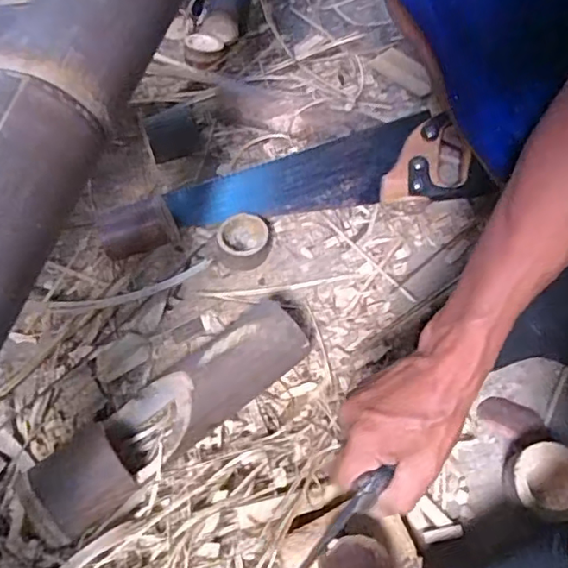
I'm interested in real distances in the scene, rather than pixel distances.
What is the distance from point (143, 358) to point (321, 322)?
0.673ft

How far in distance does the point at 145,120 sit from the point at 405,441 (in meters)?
0.588

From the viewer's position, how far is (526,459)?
21.23 inches

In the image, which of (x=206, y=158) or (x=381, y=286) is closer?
(x=381, y=286)

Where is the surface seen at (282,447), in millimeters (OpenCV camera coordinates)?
(-1, 164, 579)

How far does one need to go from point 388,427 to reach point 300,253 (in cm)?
34.2

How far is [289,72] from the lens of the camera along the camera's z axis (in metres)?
0.838

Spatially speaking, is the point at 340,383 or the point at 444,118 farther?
the point at 444,118

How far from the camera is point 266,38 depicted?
2.995 feet

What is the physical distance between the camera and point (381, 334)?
2.130 ft

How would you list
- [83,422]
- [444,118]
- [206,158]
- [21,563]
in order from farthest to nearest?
1. [206,158]
2. [444,118]
3. [83,422]
4. [21,563]

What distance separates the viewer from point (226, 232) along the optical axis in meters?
0.705

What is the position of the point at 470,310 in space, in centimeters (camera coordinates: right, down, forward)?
(13.4, 1.9, 41.6)

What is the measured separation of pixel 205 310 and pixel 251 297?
57 mm

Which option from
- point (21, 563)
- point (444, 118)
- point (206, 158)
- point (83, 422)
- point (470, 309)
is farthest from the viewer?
point (206, 158)

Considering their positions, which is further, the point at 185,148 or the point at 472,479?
the point at 185,148

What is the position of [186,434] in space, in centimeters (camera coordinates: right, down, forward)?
(-9.6, 14.7, 56.4)

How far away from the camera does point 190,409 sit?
0.561 m

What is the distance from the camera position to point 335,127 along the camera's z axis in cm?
74.4

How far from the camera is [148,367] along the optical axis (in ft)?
2.121

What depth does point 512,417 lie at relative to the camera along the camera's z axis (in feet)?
1.950

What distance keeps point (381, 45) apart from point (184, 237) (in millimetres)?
434

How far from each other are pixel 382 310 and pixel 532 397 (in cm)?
18.2
